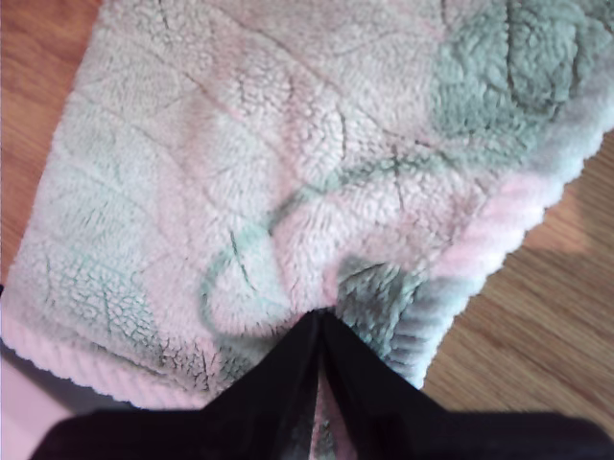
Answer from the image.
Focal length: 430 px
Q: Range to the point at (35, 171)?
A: Approx. 16.4 cm.
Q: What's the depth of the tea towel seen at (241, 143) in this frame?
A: Approx. 12.6 cm.
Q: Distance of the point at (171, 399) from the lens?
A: Approx. 14.0 cm.
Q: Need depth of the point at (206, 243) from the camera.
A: Approx. 13.2 cm.
